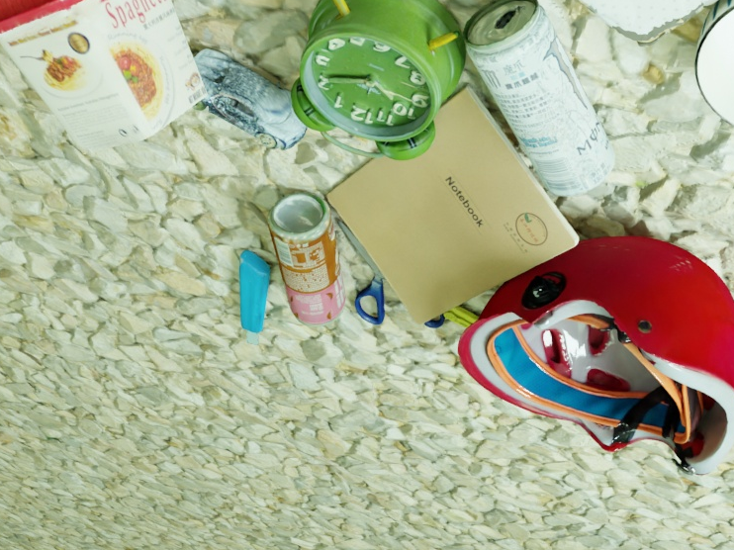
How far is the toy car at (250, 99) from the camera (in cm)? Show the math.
Edge pixels: (195, 63), (306, 131)
Real size ~ 10.2 cm
Size in the image = sqrt((306 - 195)**2 + (131 - 63)**2) = 130 px
Focal length ~ 910 px
Distance = focal length * real size / size in the image = 910 * 10.2 / 130 = 71.4 cm
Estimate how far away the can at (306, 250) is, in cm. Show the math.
Edge pixels: (293, 193), (329, 322)
Real size ~ 12.7 cm
Size in the image = sqrt((329 - 293)**2 + (322 - 193)**2) = 134 px
Distance = focal length * real size / size in the image = 910 * 12.7 / 134 = 86.2 cm
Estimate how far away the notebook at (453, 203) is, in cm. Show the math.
Edge pixels: (446, 101), (557, 256)
Real size ~ 15.8 cm
Size in the image = sqrt((557 - 446)**2 + (256 - 101)**2) = 191 px
Distance = focal length * real size / size in the image = 910 * 15.8 / 191 = 75.3 cm
